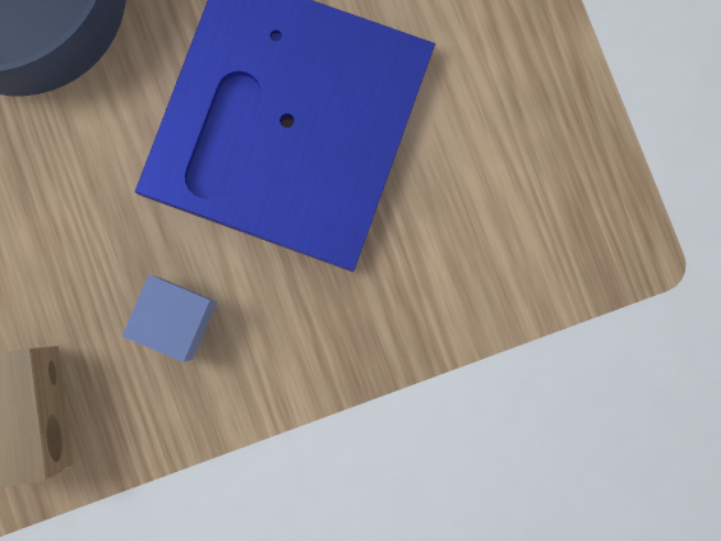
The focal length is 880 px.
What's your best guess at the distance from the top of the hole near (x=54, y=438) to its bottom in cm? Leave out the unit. 0.6
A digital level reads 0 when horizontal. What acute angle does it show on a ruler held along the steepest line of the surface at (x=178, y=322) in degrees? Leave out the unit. 0
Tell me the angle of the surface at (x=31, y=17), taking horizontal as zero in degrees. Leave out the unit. 0
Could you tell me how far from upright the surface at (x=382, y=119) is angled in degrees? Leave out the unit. 90
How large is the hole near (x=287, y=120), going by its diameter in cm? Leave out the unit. 0.8
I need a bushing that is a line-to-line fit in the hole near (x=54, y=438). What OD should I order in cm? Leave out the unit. 2.3
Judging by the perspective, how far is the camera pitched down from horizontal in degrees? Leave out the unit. 86
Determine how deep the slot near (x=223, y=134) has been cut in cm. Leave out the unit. 0.8
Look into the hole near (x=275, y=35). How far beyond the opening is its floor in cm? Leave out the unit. 0.5
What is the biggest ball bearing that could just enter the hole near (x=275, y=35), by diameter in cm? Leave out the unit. 0.6
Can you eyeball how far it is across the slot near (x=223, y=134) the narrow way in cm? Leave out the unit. 2.4
